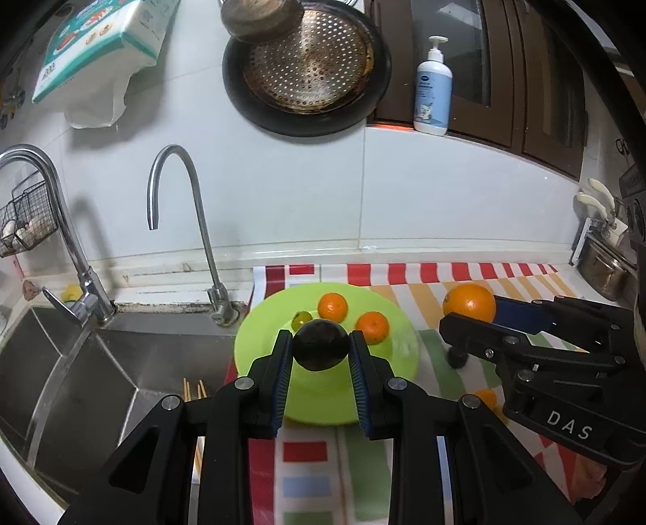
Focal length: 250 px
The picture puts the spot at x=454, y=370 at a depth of ten inches.
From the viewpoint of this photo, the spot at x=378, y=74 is nine inches away.
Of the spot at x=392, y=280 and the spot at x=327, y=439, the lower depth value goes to the spot at x=327, y=439.
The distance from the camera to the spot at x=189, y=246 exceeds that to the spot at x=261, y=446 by eight inches.
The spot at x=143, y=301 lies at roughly fifteen inches from the camera.
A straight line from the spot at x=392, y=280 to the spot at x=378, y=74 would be thirteen inches long.
